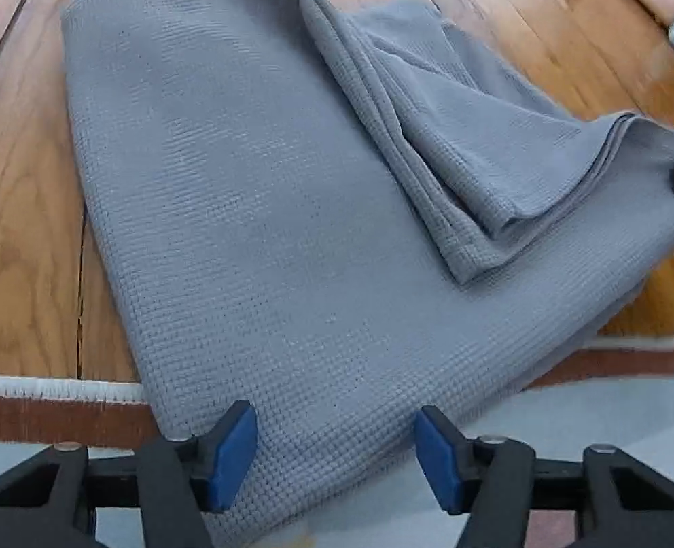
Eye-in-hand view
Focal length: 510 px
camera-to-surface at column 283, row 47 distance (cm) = 22.7
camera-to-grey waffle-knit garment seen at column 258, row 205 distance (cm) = 18.5
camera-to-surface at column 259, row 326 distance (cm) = 16.4
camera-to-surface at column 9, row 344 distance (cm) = 15.1
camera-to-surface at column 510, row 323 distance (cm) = 18.8
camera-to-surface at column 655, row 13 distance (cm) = 91.1
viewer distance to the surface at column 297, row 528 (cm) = 14.9
